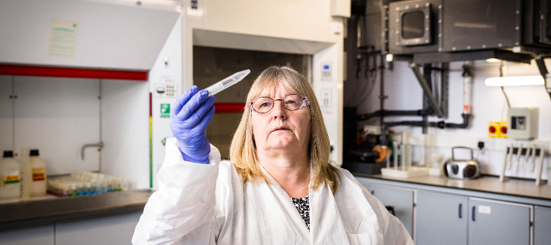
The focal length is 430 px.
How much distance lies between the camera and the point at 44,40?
237cm

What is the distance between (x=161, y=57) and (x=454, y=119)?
2.60 metres

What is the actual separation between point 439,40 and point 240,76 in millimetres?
2347

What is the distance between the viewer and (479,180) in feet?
11.2

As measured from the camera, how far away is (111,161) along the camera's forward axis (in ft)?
10.1

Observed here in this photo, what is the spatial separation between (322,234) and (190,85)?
179 cm

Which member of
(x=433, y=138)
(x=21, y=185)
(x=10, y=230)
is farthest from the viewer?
(x=433, y=138)

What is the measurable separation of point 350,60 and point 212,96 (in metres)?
3.80

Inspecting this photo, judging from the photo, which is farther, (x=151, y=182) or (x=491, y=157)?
(x=491, y=157)

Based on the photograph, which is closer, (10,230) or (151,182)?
(10,230)

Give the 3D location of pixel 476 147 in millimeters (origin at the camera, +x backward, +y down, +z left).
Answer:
(-3666, 210, -1705)

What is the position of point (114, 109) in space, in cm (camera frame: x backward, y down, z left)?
(-308, -9, 115)

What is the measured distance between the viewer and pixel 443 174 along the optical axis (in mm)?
3695

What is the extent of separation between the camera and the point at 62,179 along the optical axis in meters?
2.93

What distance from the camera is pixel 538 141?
335 cm

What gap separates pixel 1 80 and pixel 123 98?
2.39ft

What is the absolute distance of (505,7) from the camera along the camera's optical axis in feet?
9.09

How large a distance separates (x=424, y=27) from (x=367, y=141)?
143 cm

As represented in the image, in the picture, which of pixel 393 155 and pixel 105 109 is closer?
pixel 105 109

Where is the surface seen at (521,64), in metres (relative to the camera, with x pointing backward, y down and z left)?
(-3.34, -0.45, -1.91)

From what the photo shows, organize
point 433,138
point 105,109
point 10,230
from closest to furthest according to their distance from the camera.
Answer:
point 10,230 < point 105,109 < point 433,138

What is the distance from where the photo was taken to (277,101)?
137cm

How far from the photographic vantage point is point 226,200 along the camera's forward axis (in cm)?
122
